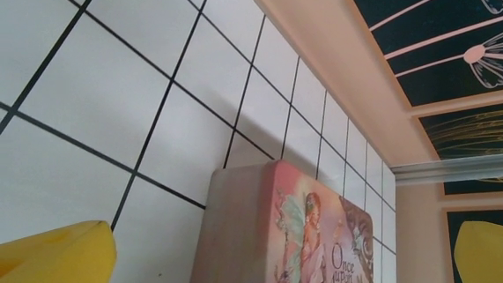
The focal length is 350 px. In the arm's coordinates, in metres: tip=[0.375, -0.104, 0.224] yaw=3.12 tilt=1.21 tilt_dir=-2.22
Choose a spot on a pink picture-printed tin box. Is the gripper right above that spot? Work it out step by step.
Pink picture-printed tin box: pixel (284, 249)
Going straight down, the gripper lands: left of the picture
Offset right in the picture ≈ 0.194 m
Offset up in the picture ≈ 0.001 m
Picture right, in the arm's axes = (cos(yaw), sin(yaw)) = (cos(3.12), sin(3.12)) = (-1.000, 0.022)
Picture up, in the arm's axes = (-sin(yaw), cos(yaw)) = (-0.022, -1.000)
Move = offset right * picture right + offset up * picture up = 0.194 * (-1.000, 0.022) + 0.001 * (-0.022, -1.000) = (-0.194, 0.003) m
New position = tip + move = (0.375, -0.104) + (-0.194, 0.003) = (0.181, -0.101) m
Distance to move = sqrt((-0.194)^2 + 0.003^2) = 0.194 m
Lined up (within 0.02 m)? 0.194 >= 0.02, so no
